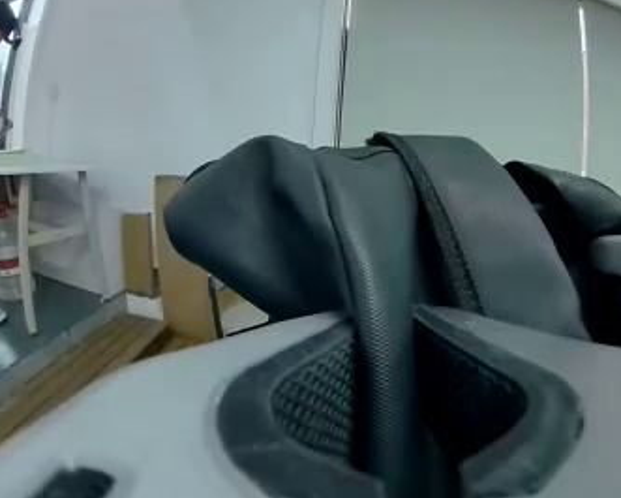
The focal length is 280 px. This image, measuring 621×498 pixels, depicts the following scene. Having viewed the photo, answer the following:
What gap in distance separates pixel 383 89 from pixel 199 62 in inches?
40.24

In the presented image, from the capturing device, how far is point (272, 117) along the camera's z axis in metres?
1.34

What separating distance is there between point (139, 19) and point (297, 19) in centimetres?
97.7

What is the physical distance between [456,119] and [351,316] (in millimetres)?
1634

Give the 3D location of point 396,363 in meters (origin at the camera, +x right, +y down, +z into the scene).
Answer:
(0.028, 0.041, 0.097)

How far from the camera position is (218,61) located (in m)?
1.29

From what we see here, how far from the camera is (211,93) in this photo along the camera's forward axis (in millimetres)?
1345

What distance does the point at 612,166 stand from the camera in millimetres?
1194

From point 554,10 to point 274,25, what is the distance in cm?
181.5

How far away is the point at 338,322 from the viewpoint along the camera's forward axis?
98mm

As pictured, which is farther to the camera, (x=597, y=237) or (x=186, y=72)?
(x=186, y=72)

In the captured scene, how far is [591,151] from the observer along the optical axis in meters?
1.20

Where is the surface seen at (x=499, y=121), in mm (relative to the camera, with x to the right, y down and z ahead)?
(1087, -707, 1272)

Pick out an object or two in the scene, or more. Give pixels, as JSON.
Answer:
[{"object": "black shoulder strap", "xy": [376, 254]}]

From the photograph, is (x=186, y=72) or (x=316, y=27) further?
(x=186, y=72)

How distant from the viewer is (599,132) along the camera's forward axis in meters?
1.14

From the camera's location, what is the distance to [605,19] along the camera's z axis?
0.83m

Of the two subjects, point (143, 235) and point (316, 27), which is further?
point (143, 235)
